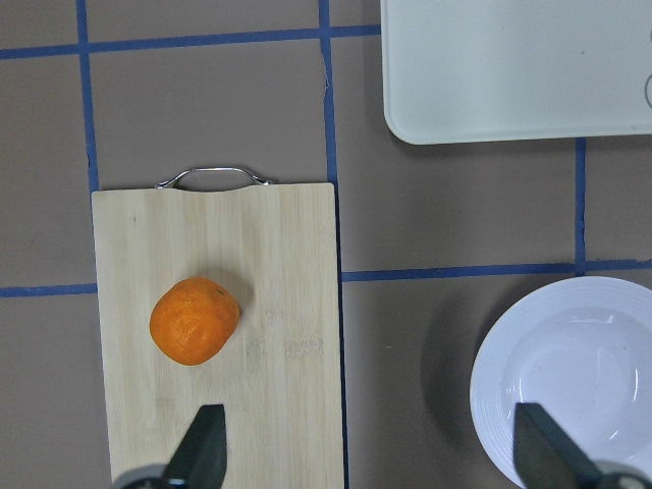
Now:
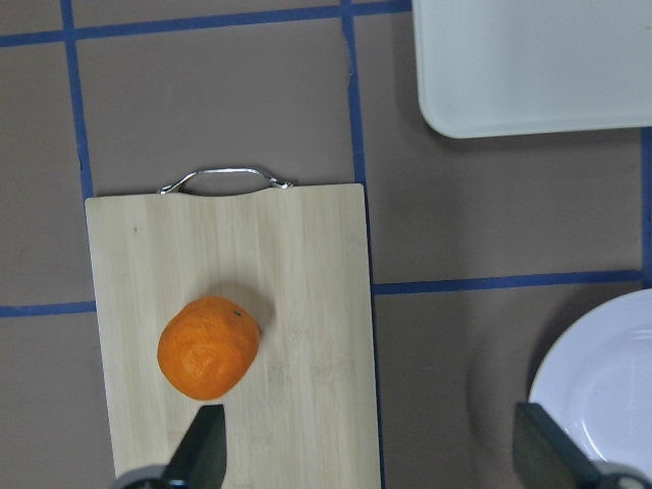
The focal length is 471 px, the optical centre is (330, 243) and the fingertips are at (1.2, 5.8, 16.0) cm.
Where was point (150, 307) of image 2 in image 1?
[145, 287]
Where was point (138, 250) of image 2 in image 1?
[136, 237]
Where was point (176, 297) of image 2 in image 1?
[168, 280]
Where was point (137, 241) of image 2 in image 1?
[135, 230]
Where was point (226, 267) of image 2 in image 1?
[213, 254]
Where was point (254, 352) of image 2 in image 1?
[234, 325]
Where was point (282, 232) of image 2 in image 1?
[262, 223]
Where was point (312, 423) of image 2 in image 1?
[282, 392]
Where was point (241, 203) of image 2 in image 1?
[228, 198]
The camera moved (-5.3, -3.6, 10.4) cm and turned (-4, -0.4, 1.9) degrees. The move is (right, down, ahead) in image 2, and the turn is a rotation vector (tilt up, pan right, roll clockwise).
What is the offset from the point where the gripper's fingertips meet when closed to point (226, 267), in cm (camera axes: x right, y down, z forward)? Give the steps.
Same point in image 1: (213, 254)
Lens distortion: small
Without the rotation = (213, 254) rotated by (4, 0.4, -1.9) degrees = (216, 225)
Shift in y = 225 − 267 = -42 px
Pixels from centre = 225 − 243 = -18 px
Depth = (focal length × move down − pixels from centre × move ahead) ÷ shift = (471 × (-3.6) − (-18) × 10.4) ÷ (-42) = (-1695.6 − (-187.2)) ÷ (-42) = -1508.4 ÷ (-42) = 35.9 cm
Right of the camera = (x − centre x) × depth ÷ focal length = (226 − 330) × 35.9 ÷ 471 = -7.9 cm
Down from the camera = (y − centre y) × depth ÷ focal length = (267 − 243) × 35.9 ÷ 471 = 1.8 cm
From the fingertips = (right, down, depth) − fingertips = (-7.9, 1.8, 35.9) − (1.2, 5.8, 16.0) = (-9.1, -4.0, 19.9) cm
Is that point where the fingertips would close? no
